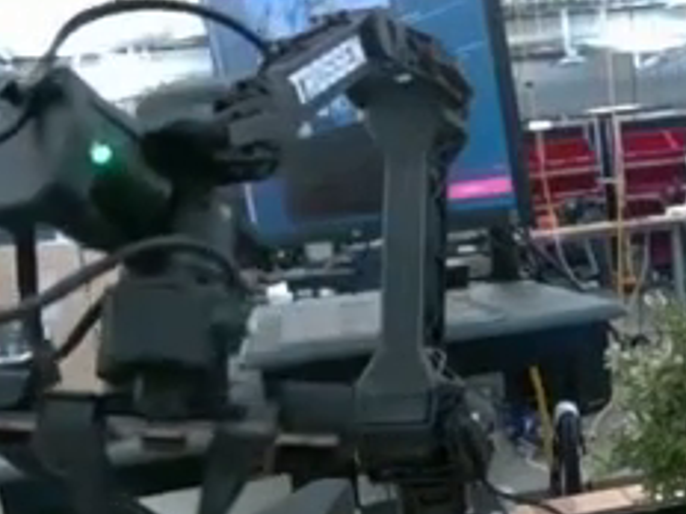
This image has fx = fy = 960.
The depth gap between the surface at (382,90) and the farther surface at (515,134) is 260 millimetres.
The range from the camera to the surface at (72,441) is 472 millimetres.
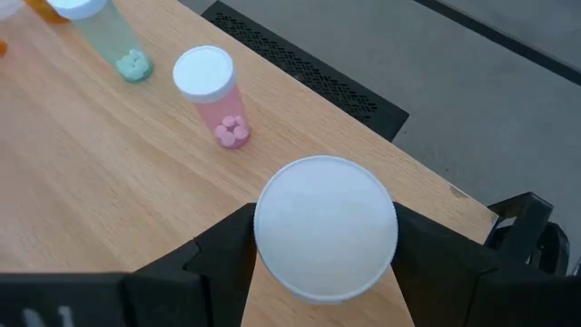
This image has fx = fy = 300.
The depth gap between the surface at (5,295) and the farther surface at (437,71) is 1209 millimetres.
The range from the camera to the surface at (254,59) is 201 millimetres.
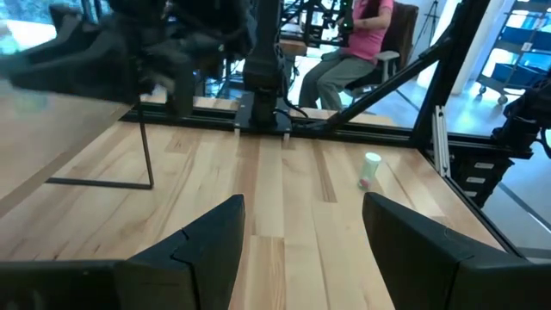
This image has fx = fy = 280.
The depth gap between the surface at (405,179) and the farther surface at (538,174) is 1916 millimetres.
The range from the camera to the surface at (436,187) is 520 millimetres.
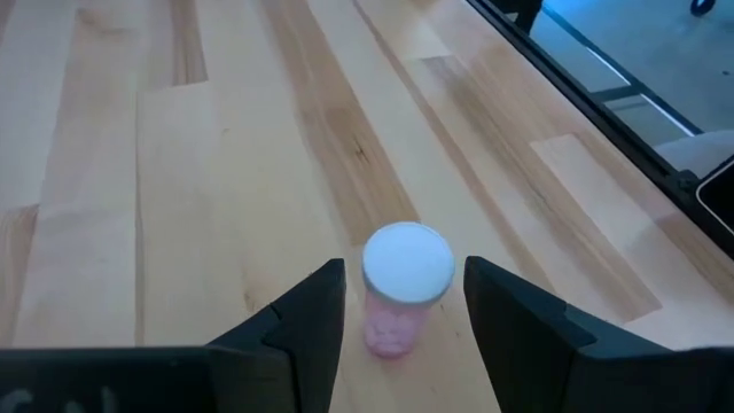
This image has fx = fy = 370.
The range from the camera to the surface at (140,53) is 263 millimetres.
